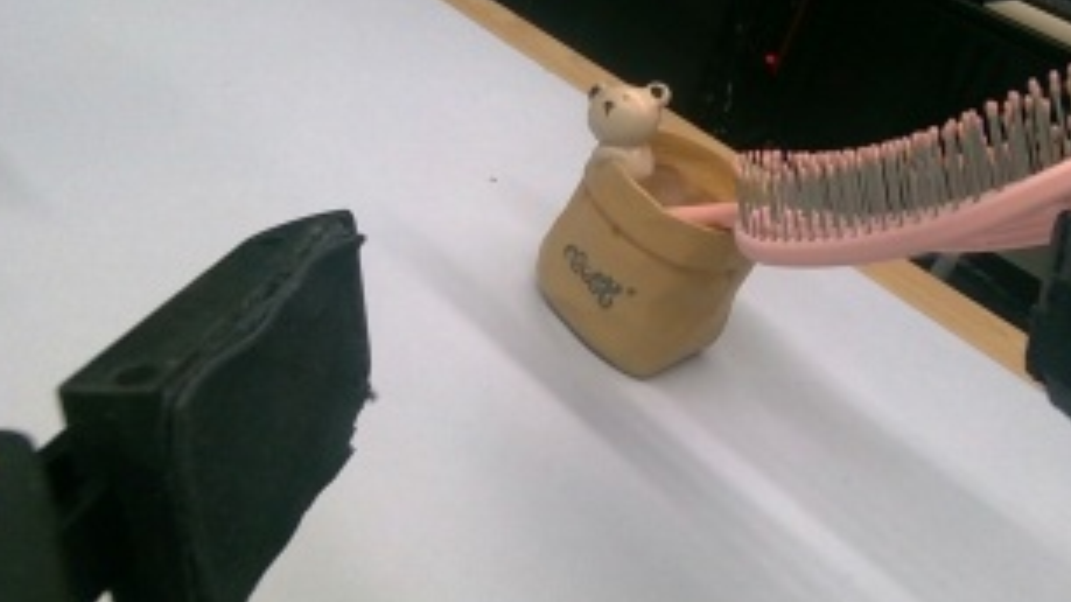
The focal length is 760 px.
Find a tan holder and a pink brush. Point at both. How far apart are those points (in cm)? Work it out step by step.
Tan holder: pixel (645, 271), depth ≈ 28.4 cm
Pink brush: pixel (964, 187), depth ≈ 19.6 cm
Difference across the image ≈ 8.6 cm
Depth difference = 28.4 - 19.6 = 8.8 cm
Distance = √(difference across the image² + depth difference²) = √(8.6² + 8.8²) = 12.3 cm
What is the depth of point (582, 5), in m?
1.64
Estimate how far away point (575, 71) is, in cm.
62.1
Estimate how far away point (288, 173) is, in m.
0.35
